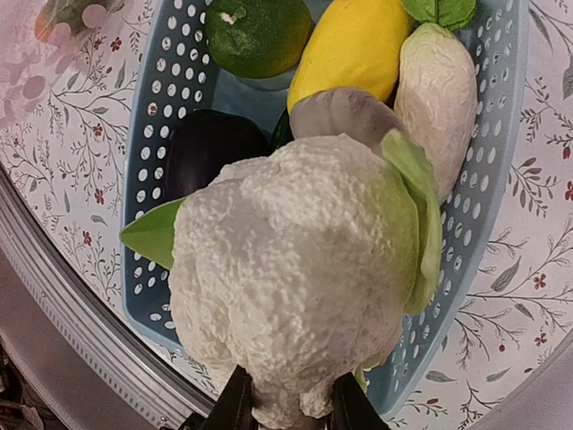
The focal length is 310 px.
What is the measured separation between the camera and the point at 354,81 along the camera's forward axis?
15.8 cm

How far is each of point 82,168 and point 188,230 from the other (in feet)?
0.975

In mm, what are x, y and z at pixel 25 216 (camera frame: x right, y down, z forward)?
(-421, 5, 364)

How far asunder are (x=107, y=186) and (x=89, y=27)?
195mm

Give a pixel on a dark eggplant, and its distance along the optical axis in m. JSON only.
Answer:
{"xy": [206, 148], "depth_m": 0.175}

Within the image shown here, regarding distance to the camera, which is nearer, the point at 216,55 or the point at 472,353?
the point at 216,55

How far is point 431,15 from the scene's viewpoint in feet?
0.459

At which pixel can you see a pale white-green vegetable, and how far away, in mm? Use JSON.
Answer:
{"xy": [439, 90], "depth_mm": 138}

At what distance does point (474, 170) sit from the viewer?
0.144m

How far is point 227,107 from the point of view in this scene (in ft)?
0.774

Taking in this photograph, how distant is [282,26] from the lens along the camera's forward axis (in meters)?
0.163

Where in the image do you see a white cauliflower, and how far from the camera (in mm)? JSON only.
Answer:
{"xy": [295, 269], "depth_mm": 71}

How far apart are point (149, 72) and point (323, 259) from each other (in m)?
0.166

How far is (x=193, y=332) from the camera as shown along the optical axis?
8.5cm

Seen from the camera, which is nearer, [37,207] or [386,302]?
[386,302]

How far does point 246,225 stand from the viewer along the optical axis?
85 mm

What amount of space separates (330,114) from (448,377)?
25.1cm

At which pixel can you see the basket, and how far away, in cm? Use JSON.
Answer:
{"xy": [152, 134], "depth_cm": 18.6}

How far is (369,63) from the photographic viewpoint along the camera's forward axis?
15.4cm

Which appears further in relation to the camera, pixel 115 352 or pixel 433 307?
pixel 115 352

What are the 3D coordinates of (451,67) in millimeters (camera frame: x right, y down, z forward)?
(87, -78, 134)
